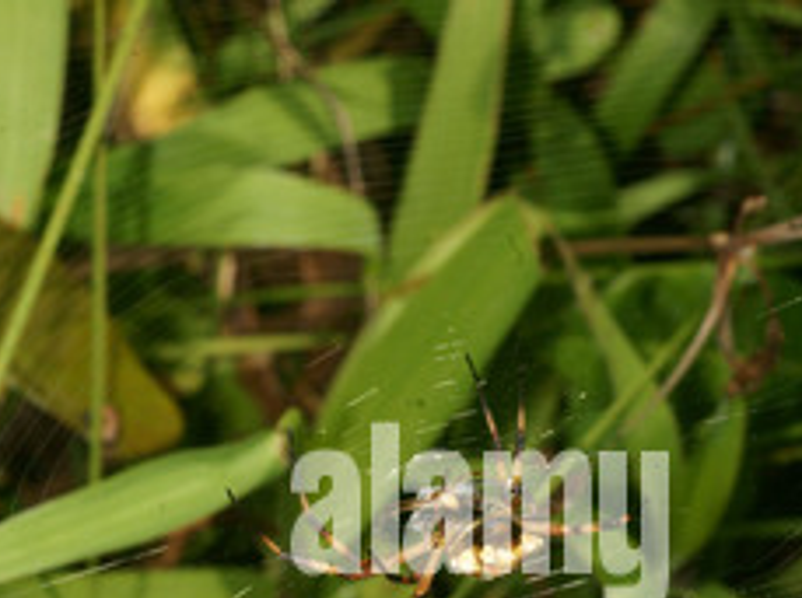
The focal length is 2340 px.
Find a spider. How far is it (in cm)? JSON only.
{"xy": [439, 515], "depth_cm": 40.8}
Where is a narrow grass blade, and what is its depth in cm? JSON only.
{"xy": [103, 519], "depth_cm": 40.4}
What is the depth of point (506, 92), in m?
0.44
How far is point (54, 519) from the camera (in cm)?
40.5
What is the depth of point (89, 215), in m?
0.44
